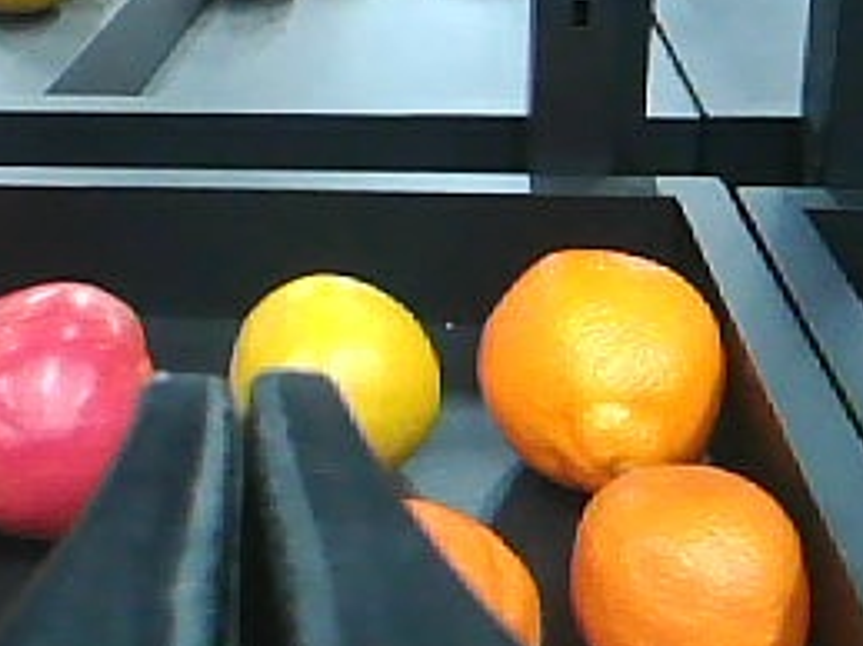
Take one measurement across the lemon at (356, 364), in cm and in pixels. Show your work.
Real size ≈ 8.2 cm
Opposite edges: (244, 319), (441, 399)
Size in the image = sqrt((441 - 244)^2 + (399 - 319)^2) = 213 px
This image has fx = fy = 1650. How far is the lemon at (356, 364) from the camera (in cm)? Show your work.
Depth = focal length * real size / size in the image = 1650 * 8.2 / 213 = 63.5 cm
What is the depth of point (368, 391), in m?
0.618
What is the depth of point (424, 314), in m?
0.788
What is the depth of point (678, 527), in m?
0.510
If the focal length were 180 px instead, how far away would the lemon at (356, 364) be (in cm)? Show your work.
Depth = focal length * real size / size in the image = 180 * 8.2 / 213 = 6.9 cm
